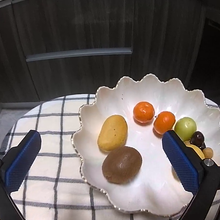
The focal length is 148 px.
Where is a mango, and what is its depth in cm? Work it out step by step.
Pixel: (112, 136)
Edges: (100, 129), (126, 139)
Apparent size = √((126 − 100)² + (139 − 129)²) = 28 px
Physical size ≈ 5.0 cm
Depth = focal length × physical size / apparent size = 148 × 5.0 / 28 = 26.4 cm
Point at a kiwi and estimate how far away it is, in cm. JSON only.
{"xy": [122, 165], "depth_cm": 18.8}
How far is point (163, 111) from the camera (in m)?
0.265
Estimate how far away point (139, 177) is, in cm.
21.5
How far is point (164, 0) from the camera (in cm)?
57.8
